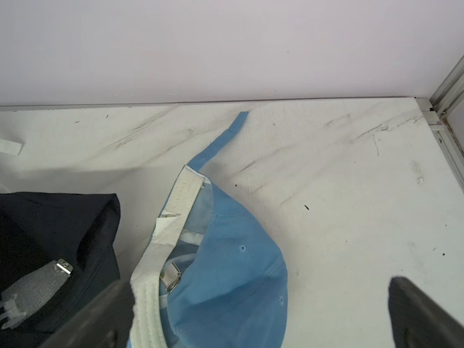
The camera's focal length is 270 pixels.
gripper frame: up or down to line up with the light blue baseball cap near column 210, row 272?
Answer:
down
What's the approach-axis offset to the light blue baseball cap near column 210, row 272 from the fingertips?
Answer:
121 millimetres
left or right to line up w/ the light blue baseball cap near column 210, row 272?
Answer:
left
